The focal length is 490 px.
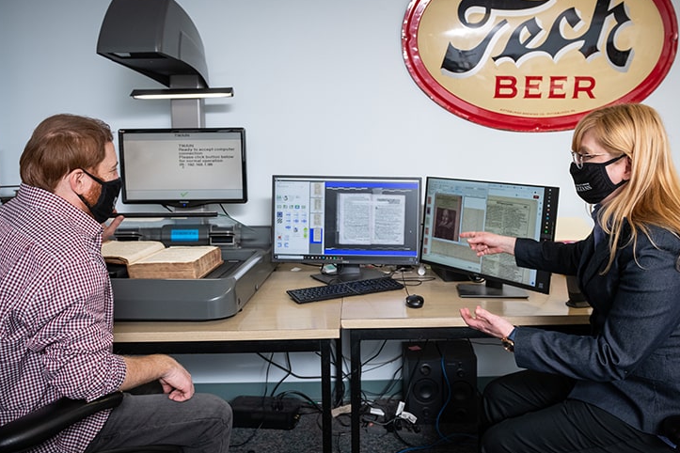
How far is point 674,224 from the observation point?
1.13 meters

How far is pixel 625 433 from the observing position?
119cm

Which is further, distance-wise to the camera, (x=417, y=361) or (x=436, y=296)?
(x=417, y=361)

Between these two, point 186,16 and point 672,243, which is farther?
point 186,16

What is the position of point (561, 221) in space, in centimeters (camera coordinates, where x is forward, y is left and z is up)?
(219, -102, 2)

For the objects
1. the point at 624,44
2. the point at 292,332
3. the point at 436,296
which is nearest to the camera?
the point at 292,332

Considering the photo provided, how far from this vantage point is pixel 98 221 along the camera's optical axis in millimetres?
1404

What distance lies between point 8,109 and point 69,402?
1.75 meters

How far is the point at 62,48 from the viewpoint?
2.28 m

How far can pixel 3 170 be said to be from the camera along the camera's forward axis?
2.36 m

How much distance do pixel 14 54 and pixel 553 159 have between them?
2.56 m

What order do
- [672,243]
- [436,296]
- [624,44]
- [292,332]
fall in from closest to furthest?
[672,243] < [292,332] < [436,296] < [624,44]

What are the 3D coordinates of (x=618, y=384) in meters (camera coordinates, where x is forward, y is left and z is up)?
(1.22, -0.71, -0.41)

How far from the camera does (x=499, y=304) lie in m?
1.73

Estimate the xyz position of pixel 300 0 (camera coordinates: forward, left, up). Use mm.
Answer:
(2222, 179, 1036)

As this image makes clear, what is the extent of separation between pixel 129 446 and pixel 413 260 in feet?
3.89

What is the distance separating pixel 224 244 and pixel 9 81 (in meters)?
1.27

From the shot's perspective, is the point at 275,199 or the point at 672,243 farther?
the point at 275,199

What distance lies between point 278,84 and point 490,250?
4.10ft

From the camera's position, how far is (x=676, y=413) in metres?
1.16

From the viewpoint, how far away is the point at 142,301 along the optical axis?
152cm

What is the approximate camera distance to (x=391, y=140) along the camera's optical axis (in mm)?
2323

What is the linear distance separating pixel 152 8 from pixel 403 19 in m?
1.08
